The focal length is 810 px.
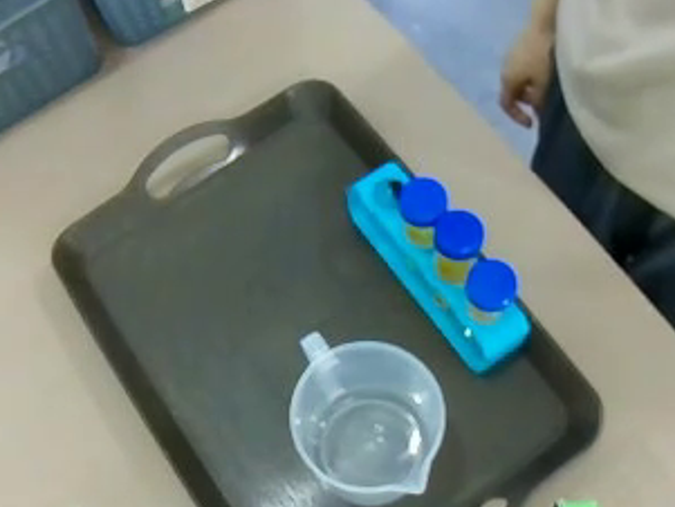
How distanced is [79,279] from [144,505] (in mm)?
198

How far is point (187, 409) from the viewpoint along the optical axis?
617mm

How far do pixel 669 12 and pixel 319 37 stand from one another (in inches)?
13.49

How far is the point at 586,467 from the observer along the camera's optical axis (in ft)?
1.908

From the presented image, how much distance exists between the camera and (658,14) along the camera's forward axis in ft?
1.777

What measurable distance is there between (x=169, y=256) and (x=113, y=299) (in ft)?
0.193

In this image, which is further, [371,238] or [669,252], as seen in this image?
[669,252]

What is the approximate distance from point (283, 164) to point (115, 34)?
225mm

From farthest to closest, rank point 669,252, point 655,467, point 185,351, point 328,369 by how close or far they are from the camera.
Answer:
point 669,252
point 185,351
point 655,467
point 328,369

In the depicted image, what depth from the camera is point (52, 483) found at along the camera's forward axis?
60.2 cm

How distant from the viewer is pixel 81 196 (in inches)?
27.90

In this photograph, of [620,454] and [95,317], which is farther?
[95,317]

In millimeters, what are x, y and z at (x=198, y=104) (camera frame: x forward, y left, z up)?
(741, 128, 139)

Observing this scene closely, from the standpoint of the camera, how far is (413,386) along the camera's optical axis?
0.527 m

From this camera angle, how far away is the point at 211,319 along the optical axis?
0.646 meters

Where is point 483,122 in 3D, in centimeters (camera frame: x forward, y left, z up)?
(70.8, -12.9, 11.6)

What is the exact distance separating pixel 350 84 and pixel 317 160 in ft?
0.287

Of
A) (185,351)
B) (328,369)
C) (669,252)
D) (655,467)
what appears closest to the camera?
(328,369)

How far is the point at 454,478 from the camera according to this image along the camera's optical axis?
58.2cm

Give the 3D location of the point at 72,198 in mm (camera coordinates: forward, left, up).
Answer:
(708, 238, 51)

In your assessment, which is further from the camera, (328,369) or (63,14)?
(63,14)

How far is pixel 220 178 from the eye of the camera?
70.0 cm

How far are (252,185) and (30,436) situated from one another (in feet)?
0.924
